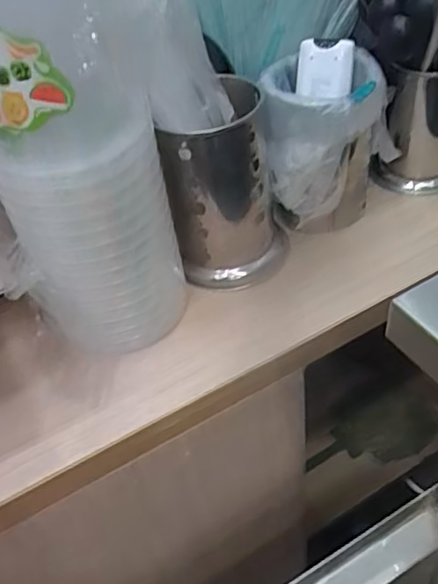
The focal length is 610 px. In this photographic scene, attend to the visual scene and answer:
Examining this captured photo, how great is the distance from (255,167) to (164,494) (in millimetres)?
307

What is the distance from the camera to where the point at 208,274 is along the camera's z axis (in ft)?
1.91

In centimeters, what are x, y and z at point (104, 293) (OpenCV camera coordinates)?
(-9.1, 0.1, 48.6)

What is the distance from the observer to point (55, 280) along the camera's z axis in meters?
0.47

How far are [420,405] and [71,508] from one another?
639 millimetres

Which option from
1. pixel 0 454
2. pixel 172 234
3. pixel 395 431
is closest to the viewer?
pixel 0 454

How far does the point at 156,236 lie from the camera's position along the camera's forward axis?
48.6 cm

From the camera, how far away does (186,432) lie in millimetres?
519

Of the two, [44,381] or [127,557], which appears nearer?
[44,381]

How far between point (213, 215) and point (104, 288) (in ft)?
0.42

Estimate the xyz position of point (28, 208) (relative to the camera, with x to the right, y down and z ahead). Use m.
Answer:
(-0.136, -0.060, 0.438)

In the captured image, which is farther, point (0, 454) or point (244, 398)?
point (244, 398)

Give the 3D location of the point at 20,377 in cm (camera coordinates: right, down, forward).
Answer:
(-17.1, 7.4, 52.7)

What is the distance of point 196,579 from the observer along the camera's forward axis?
0.66m

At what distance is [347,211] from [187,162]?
203 millimetres

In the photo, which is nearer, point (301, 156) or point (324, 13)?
point (301, 156)

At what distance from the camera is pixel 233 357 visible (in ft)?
1.73

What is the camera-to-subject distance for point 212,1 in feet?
2.14

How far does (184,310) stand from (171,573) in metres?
0.29

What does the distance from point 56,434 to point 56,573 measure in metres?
0.14

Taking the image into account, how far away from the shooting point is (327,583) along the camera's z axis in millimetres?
493

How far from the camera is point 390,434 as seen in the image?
3.172ft

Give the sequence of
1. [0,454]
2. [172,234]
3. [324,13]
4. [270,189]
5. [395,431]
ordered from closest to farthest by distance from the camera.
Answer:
1. [0,454]
2. [172,234]
3. [270,189]
4. [324,13]
5. [395,431]
